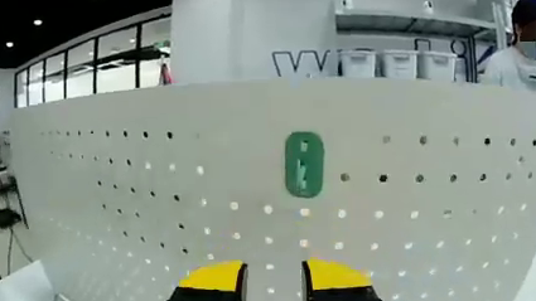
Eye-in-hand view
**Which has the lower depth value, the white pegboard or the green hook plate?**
the green hook plate

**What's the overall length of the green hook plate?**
about 46 mm

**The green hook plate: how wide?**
about 25 mm

